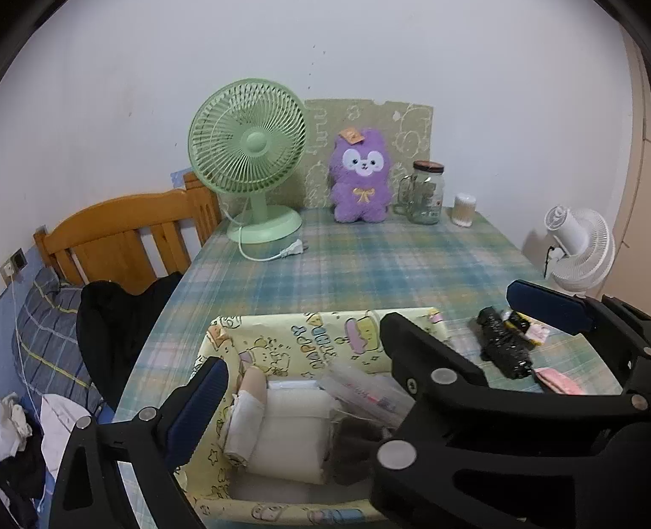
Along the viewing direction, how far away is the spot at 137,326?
622 millimetres
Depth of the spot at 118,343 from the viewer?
537 millimetres
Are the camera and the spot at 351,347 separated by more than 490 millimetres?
no
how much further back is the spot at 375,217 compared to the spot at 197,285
165 millimetres
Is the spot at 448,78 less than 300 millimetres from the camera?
no
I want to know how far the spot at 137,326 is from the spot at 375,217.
737 millimetres
